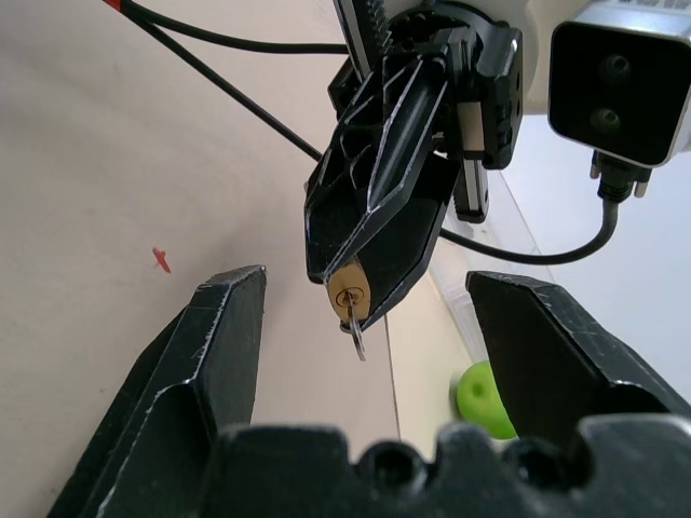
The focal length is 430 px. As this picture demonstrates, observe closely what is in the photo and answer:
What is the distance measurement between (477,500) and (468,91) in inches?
4.39

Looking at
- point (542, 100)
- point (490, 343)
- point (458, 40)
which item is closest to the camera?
point (490, 343)

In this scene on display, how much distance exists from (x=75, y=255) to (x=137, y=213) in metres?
0.046

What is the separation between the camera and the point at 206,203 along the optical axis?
0.279 m

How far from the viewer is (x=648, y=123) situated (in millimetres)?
124

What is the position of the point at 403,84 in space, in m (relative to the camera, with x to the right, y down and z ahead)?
(0.017, -0.049, 0.120)

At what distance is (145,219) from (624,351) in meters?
0.233

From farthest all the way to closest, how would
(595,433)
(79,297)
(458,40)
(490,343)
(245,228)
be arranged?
1. (245,228)
2. (79,297)
3. (458,40)
4. (490,343)
5. (595,433)

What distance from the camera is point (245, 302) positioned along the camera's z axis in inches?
3.35

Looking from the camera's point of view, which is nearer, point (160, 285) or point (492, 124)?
point (492, 124)

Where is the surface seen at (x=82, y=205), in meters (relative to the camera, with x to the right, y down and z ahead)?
(-0.128, -0.025, 0.210)

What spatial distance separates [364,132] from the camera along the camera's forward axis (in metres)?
0.111

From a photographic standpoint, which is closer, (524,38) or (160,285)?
(524,38)

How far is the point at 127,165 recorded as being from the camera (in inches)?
9.52

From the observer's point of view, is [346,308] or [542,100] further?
[542,100]

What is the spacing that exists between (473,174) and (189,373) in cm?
12.2

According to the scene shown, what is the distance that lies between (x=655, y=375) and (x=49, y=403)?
0.644 ft

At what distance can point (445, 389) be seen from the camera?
441mm

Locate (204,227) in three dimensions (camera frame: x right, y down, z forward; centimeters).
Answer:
(-8.6, -1.9, 26.9)

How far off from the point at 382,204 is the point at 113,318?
16.1cm

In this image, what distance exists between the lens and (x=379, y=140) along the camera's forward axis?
0.340ft

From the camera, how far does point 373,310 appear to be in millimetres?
118

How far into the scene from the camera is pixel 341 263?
9.7 centimetres
